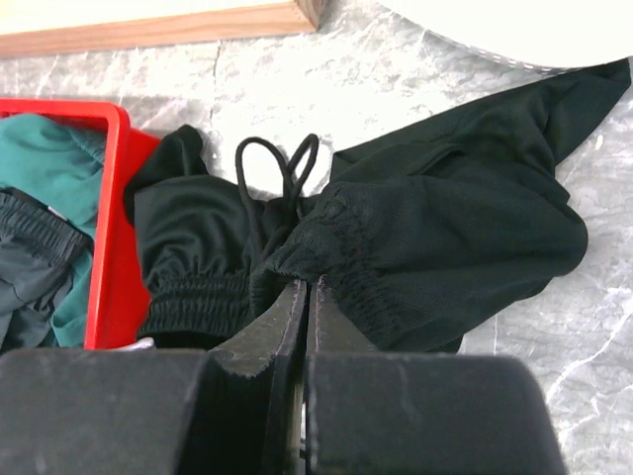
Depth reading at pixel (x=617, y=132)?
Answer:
Its depth is about 27.2 cm.
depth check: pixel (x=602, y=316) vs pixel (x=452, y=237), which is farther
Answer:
I'd go with pixel (x=602, y=316).
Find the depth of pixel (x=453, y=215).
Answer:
It's 21.9 cm away.
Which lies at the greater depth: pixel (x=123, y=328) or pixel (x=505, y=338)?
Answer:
It would be pixel (x=123, y=328).
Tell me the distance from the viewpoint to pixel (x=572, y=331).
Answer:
Roughly 28.2 cm.
